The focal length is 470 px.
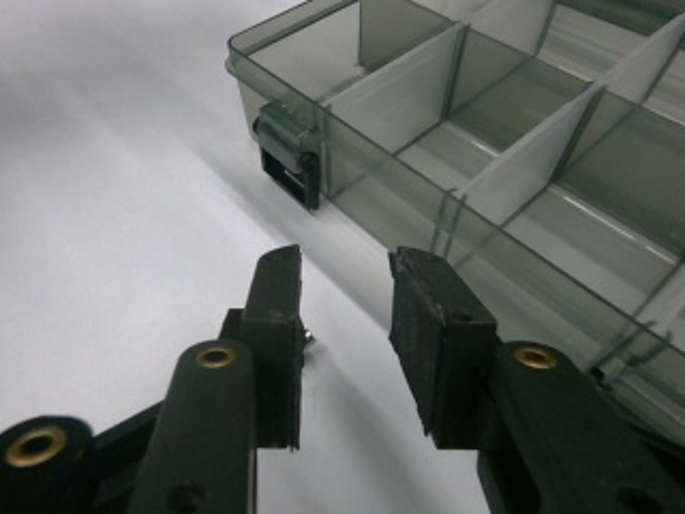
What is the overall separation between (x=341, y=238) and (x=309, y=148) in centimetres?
3.3

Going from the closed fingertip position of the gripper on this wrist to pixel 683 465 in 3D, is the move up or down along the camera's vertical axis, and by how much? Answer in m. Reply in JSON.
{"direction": "down", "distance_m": 0.019}

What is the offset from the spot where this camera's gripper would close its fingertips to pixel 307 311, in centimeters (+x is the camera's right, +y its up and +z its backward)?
(-1.1, -0.8, -3.0)

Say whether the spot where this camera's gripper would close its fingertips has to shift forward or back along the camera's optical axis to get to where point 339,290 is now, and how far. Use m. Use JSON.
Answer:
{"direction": "forward", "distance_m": 0.035}

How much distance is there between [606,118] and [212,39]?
0.182 metres

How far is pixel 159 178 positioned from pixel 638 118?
0.520 ft

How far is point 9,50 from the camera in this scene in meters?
0.225

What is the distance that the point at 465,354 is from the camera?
0.074 m

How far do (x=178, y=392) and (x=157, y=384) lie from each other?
3.06 inches

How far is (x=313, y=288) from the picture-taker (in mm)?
148

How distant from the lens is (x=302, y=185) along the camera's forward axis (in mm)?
157

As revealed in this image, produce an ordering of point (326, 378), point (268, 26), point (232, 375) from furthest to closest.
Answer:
point (268, 26)
point (326, 378)
point (232, 375)

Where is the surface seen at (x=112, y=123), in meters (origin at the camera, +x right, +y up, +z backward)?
(-0.100, 0.058, -0.193)

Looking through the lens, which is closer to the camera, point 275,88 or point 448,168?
point 275,88

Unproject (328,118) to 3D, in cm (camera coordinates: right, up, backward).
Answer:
(-0.4, 3.9, -13.3)

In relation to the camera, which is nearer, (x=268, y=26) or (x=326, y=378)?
(x=326, y=378)

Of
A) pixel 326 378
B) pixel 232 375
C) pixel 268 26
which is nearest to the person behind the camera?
pixel 232 375

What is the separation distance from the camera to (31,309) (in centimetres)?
14.2

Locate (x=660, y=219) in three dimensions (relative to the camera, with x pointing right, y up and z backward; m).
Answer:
(0.097, 0.011, -0.150)

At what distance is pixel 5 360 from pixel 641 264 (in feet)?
0.652

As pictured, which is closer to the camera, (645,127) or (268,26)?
(645,127)

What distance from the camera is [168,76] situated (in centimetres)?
21.2

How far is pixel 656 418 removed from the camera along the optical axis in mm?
95

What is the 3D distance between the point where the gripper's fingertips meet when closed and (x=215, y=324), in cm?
4.9

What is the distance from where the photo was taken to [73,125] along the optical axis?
0.631 ft

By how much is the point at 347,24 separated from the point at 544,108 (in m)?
0.083

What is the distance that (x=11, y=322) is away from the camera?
0.456 feet
